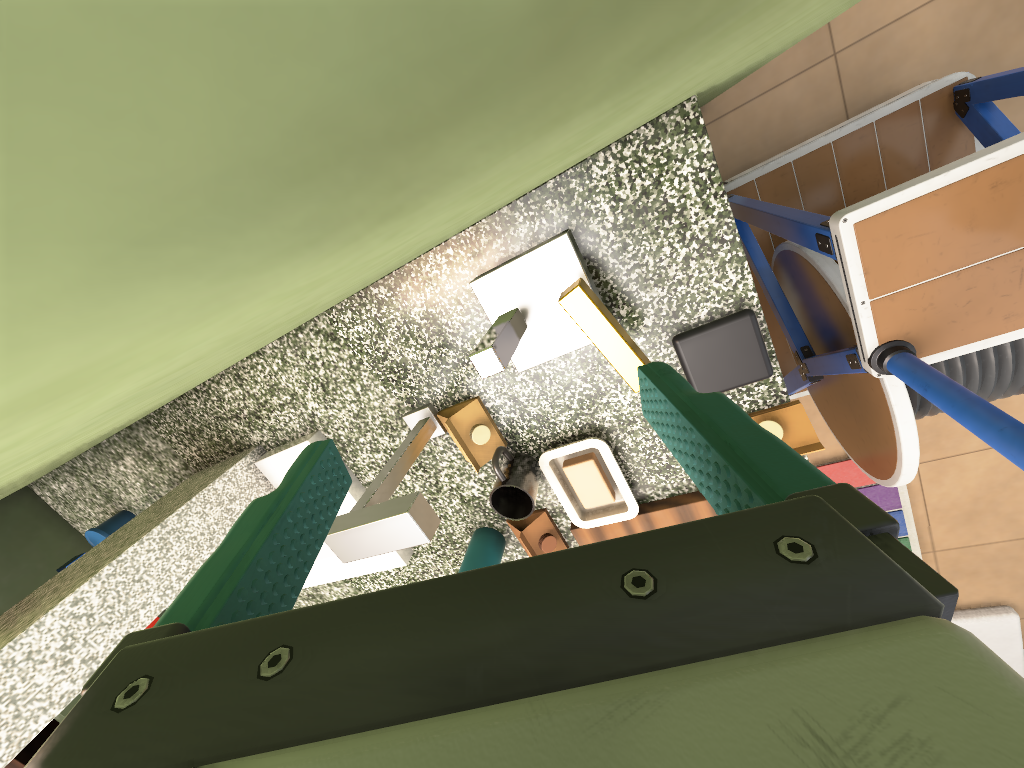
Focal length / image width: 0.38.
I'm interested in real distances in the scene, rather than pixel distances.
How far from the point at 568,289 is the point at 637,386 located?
13.4 cm

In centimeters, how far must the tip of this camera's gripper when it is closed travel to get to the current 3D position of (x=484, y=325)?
45.7

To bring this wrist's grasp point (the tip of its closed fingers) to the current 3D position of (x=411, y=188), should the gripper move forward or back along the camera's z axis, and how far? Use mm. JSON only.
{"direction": "back", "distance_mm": 29}

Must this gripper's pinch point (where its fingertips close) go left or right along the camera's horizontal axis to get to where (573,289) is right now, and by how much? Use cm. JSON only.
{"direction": "right", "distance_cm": 7.3}

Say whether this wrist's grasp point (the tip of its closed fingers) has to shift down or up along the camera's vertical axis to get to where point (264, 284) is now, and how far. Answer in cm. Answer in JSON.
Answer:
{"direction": "up", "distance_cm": 5.0}

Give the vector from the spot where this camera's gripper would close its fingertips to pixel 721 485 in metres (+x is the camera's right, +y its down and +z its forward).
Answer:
(0.057, 0.008, -0.054)

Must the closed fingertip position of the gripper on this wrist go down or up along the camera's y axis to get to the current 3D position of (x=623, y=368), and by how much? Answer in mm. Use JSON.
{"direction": "up", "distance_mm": 33}

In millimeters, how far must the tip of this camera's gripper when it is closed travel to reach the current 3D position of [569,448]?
493

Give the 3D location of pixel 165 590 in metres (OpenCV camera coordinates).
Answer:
(-0.507, 0.302, 0.609)

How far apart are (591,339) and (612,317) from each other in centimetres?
3.7

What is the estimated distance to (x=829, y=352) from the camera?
807 millimetres

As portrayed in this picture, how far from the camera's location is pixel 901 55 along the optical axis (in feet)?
3.369

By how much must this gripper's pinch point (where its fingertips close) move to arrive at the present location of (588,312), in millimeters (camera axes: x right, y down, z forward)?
(90, -92, 293)

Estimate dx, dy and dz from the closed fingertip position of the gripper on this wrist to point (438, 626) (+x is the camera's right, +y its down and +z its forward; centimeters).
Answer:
(-0.2, 1.7, -9.6)

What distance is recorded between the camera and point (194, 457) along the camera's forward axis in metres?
0.871

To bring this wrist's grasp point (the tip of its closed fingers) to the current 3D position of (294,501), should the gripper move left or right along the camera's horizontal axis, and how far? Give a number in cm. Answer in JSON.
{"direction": "left", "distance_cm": 5.4}

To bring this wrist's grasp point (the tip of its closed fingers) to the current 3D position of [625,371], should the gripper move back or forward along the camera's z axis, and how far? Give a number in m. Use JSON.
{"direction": "forward", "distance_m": 0.315}

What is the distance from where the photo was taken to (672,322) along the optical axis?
1.770 ft

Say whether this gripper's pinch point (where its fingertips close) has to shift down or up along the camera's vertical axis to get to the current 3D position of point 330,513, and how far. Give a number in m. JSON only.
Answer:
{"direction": "down", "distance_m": 0.027}
